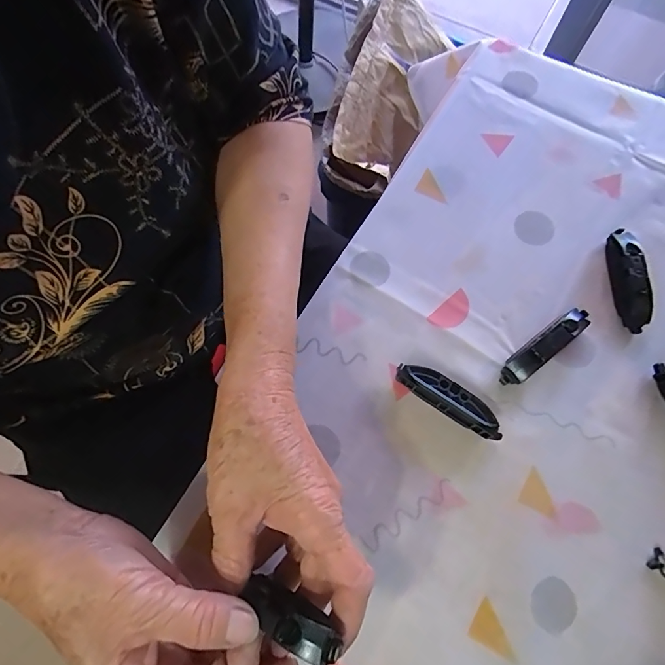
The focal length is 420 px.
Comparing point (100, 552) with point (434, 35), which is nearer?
point (100, 552)

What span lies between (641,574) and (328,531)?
0.222 meters

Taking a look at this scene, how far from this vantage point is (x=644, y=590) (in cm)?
27.2

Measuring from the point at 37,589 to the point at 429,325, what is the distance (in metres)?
0.274

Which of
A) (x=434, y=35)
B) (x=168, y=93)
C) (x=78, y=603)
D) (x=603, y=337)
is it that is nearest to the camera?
(x=78, y=603)

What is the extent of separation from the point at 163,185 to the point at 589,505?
0.349m

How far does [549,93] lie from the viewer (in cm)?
37.8

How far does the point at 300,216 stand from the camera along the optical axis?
28.8 centimetres

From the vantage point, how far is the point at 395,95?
70.5cm

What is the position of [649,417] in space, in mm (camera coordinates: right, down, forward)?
(229, 61, 304)

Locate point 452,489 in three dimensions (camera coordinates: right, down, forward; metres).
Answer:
(0.083, 0.108, 0.290)

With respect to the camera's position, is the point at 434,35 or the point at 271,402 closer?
the point at 271,402

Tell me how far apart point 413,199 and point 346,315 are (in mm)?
119

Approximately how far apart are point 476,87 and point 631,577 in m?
0.402

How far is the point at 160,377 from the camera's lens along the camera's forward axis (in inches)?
15.03

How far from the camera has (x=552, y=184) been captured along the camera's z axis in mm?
355

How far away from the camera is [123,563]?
202 mm

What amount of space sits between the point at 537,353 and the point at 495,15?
125.0 centimetres

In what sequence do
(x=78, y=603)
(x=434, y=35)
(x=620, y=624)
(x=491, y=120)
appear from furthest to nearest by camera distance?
(x=434, y=35)
(x=491, y=120)
(x=620, y=624)
(x=78, y=603)

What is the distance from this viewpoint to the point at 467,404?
0.292 meters

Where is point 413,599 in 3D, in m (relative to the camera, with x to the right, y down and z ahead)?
(0.052, 0.171, 0.270)

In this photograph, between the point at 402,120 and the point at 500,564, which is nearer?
the point at 500,564

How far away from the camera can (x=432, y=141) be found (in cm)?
36.2
